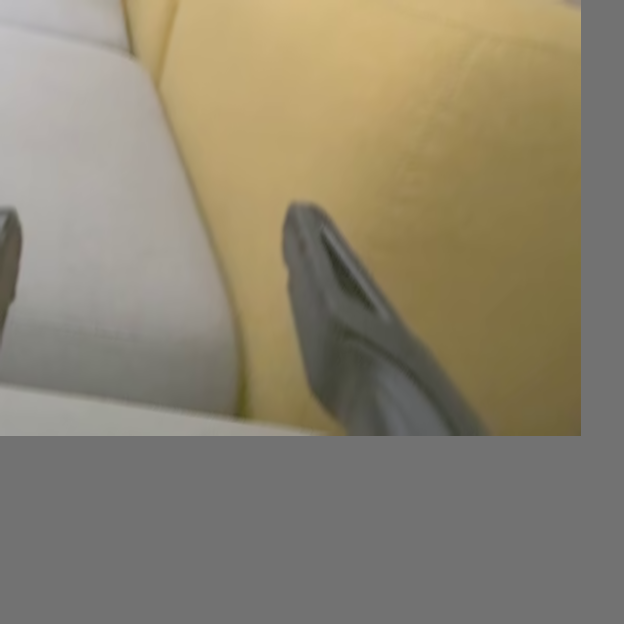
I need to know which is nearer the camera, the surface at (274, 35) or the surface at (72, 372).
surface at (72, 372)

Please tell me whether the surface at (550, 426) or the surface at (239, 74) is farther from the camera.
surface at (239, 74)

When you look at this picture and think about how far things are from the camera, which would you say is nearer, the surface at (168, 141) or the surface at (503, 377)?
surface at (503, 377)

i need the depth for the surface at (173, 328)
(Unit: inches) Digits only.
23.4

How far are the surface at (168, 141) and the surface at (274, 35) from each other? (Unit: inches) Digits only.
11.3

